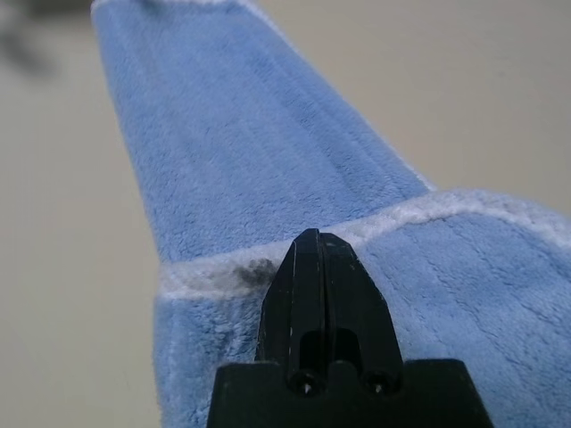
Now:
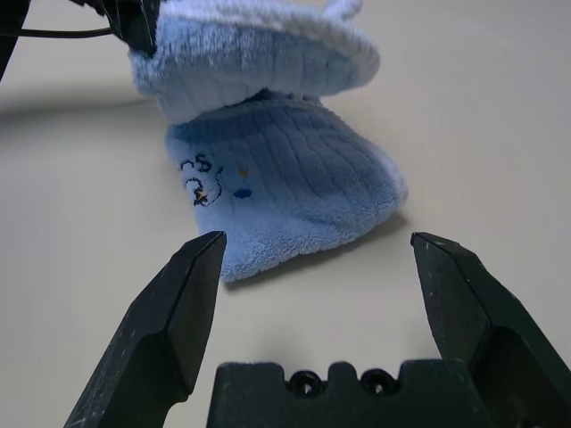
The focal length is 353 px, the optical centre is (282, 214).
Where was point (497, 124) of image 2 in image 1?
out of view
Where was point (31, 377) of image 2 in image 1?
out of view
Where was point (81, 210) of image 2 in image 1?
out of view
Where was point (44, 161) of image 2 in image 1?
out of view
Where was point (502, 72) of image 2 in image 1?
out of view
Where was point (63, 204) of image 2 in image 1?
out of view
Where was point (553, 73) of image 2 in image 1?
out of view
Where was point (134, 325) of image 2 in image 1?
on the gripper
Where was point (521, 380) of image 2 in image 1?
on the gripper
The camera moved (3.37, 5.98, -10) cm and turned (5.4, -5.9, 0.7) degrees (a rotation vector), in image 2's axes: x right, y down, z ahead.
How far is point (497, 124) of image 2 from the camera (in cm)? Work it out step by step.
Same point in image 1: out of view, so can't triangulate
Depth ~ 29.4 cm
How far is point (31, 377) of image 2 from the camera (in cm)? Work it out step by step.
Same point in image 1: out of view, so can't triangulate
Depth ~ 15.2 cm
